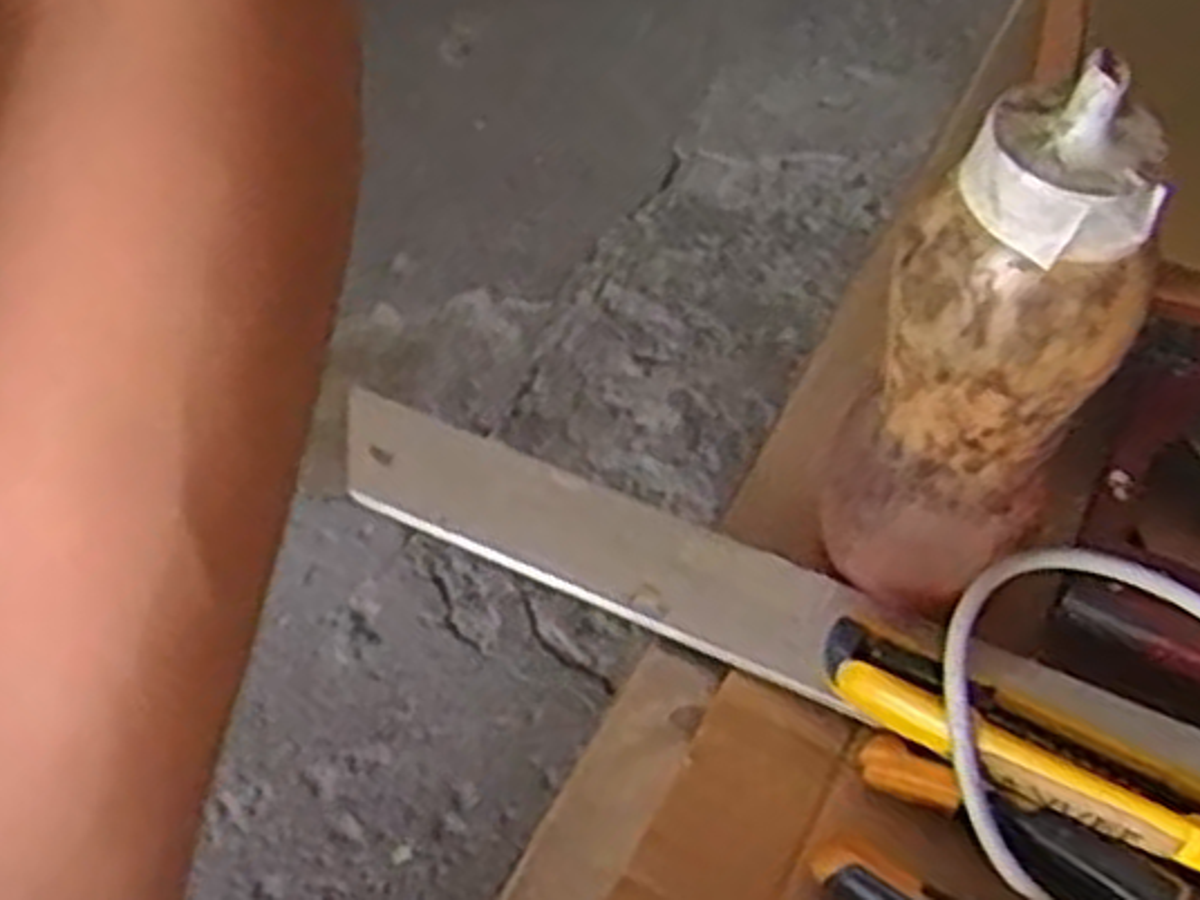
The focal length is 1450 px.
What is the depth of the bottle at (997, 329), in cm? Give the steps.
Endpoints: (1129, 65), (854, 586)
Physical size ≈ 14.9 cm
Size in the image = √((1129 − 854)² + (586 − 65)²) = 589 px
Distance = focal length × physical size ÷ size in the image = 1450 × 14.9 ÷ 589 = 36.7 cm
